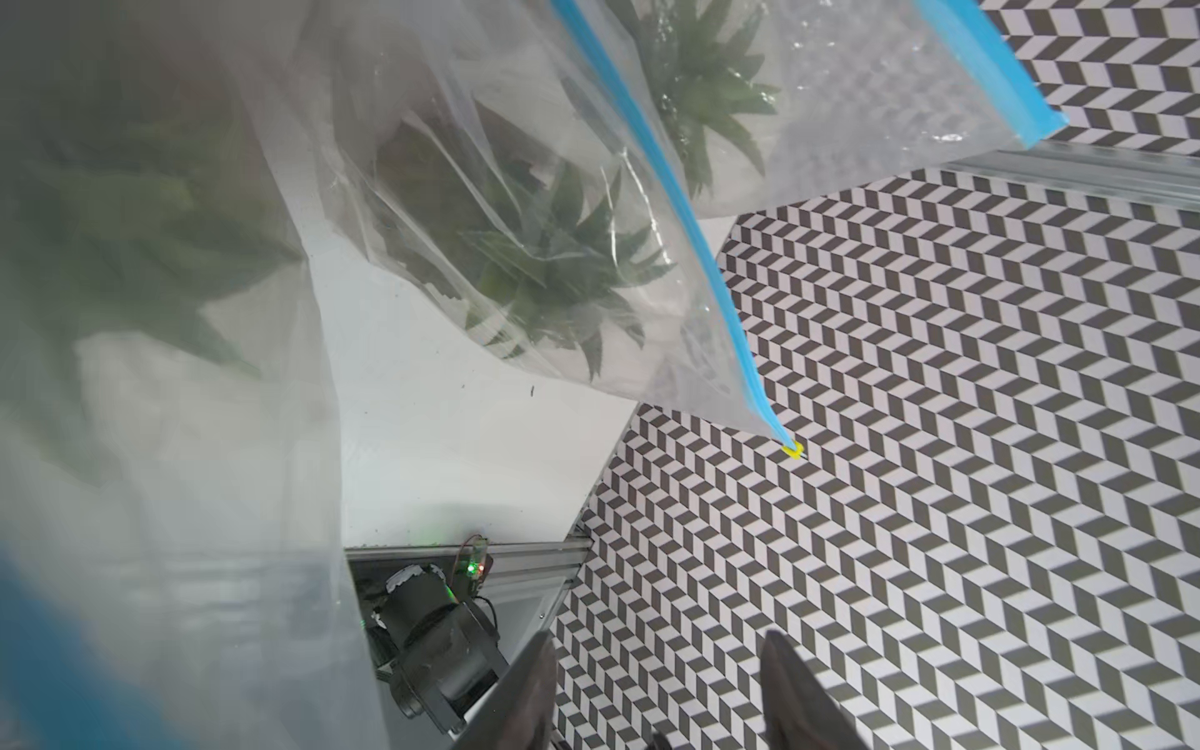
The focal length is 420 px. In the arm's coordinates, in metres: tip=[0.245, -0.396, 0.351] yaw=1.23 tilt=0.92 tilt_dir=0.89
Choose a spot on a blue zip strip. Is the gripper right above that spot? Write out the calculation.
Blue zip strip: at (964, 27)
Spot straight below the gripper: (206, 246)
Offset right in the picture ≈ 0.197 m
Offset up in the picture ≈ 0.092 m
Picture right, in the arm's axes = (cos(yaw), sin(yaw)) = (cos(1.23), sin(1.23)) = (0.334, 0.942)
Picture up, in the arm's axes = (-sin(yaw), cos(yaw)) = (-0.942, 0.334)
Move = offset right × picture right + offset up × picture up = 0.197 × (0.334, 0.942) + 0.092 × (-0.942, 0.334) = (-0.021, 0.216) m
Target = tip + move = (0.245, -0.396) + (-0.021, 0.216) = (0.224, -0.180) m
Length of the move = √((-0.021)² + 0.216²) = 0.217 m
Lined up (within 0.02 m)? 0.217 ≥ 0.02, so no
